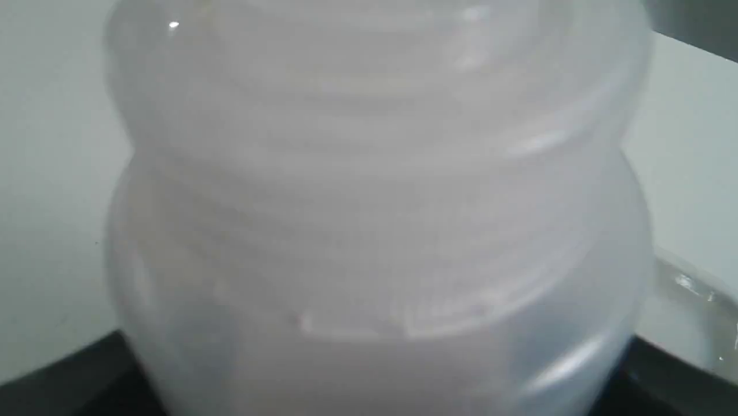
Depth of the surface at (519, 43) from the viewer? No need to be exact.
359 mm

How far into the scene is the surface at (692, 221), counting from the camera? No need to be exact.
264 mm

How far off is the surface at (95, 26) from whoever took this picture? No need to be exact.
326 mm

